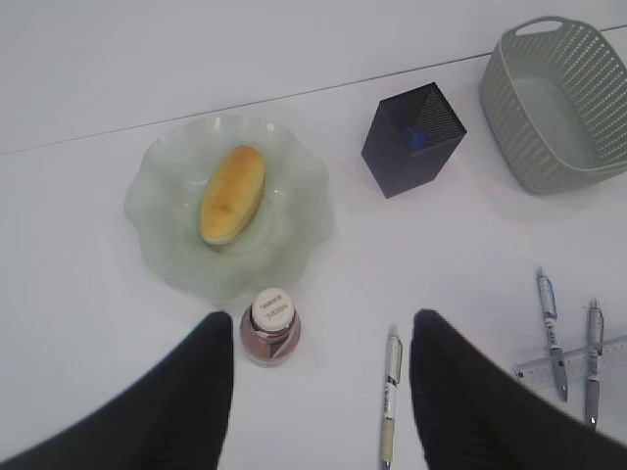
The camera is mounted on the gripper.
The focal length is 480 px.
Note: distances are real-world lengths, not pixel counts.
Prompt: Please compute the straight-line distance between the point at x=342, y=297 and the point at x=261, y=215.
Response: About 5 inches

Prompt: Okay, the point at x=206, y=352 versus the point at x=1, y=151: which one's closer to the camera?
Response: The point at x=206, y=352

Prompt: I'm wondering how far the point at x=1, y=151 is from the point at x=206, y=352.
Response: About 23 inches

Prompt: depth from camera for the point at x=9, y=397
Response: About 19 inches

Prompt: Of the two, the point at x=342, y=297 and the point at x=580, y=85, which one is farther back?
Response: The point at x=580, y=85

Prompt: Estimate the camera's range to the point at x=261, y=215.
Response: About 22 inches

